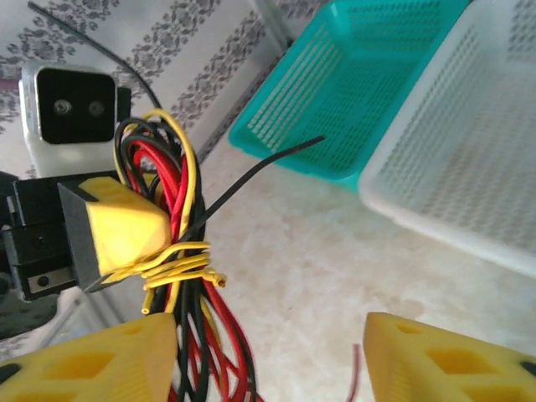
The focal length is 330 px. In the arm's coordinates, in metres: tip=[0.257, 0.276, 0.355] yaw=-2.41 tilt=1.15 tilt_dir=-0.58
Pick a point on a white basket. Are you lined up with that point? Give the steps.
White basket: at (449, 172)
Spot straight below the gripper: below the image
Gap right in the image ≈ 0.099 m
Gap up in the image ≈ 0.267 m
Image right, in the arm's axes = (cos(yaw), sin(yaw)) = (cos(-2.41), sin(-2.41)) = (-0.744, -0.668)
Image up, in the arm's axes = (-sin(yaw), cos(yaw)) = (0.668, -0.744)
Move = gap right * image right + gap up * image up = 0.099 * (-0.744, -0.668) + 0.267 * (0.668, -0.744) = (0.105, -0.265) m
Target = tip + move = (0.257, 0.276) + (0.105, -0.265) = (0.362, 0.011) m
Length of the move = sqrt(0.105^2 + (-0.265)^2) = 0.285 m
Lined up (within 0.02 m)? 0.285 >= 0.02, so no
